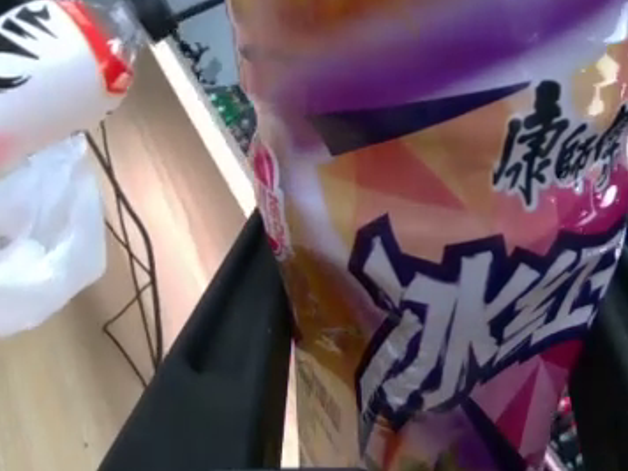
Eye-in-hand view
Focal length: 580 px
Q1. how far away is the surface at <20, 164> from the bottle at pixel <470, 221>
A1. around 13.7in

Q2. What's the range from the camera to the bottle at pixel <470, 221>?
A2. around 2.8in

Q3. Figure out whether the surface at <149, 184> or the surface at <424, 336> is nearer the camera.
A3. the surface at <424, 336>

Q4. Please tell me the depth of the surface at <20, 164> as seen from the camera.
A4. around 14.2in

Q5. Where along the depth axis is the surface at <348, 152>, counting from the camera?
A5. around 2.8in

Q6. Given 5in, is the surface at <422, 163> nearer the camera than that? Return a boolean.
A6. true

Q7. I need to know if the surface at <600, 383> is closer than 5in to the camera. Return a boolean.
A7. true

